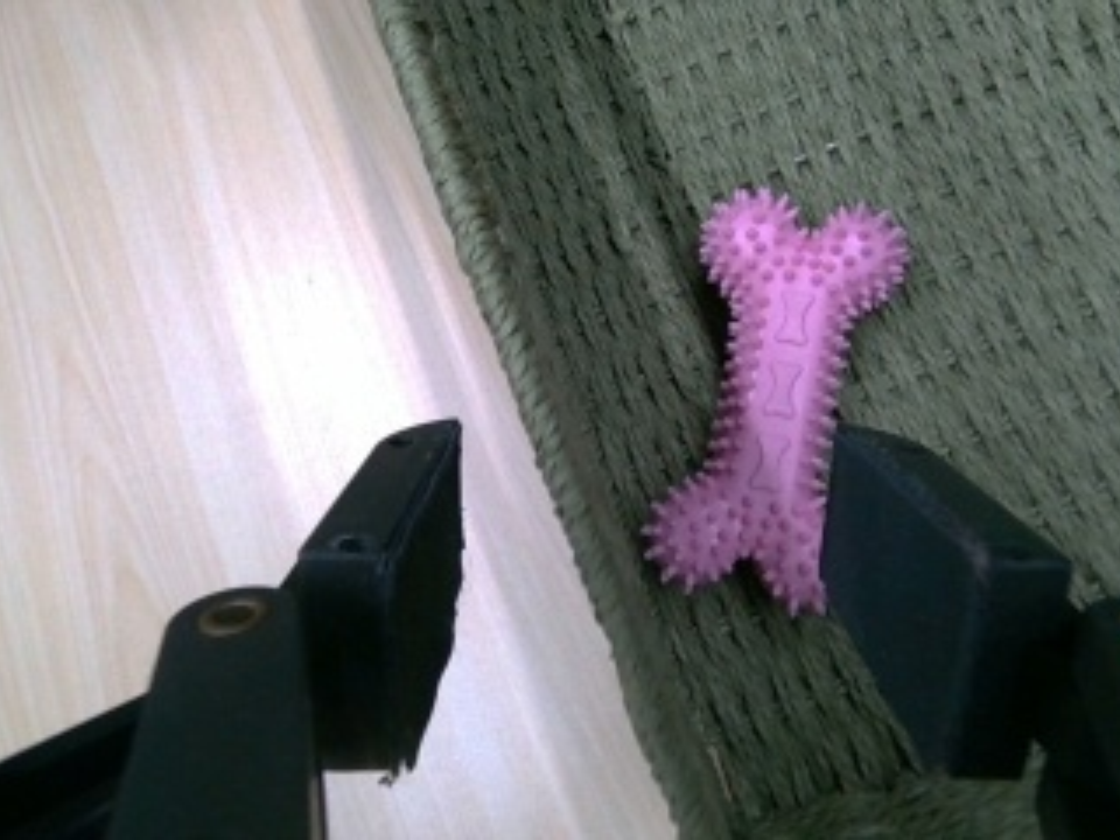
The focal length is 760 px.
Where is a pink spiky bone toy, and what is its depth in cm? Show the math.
Pixel: (775, 404)
Endpoints: (738, 560), (807, 228)
Span in pixels = √((807 - 738)² + (560 - 228)²) = 339 px
True span ≈ 9.5 cm
Distance from the camera = focal length × true span / span in pixels = 760 × 9.5 / 339 = 21.3 cm
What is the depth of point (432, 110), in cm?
14.0
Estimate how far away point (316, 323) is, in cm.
26.8
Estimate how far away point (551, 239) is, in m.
0.256
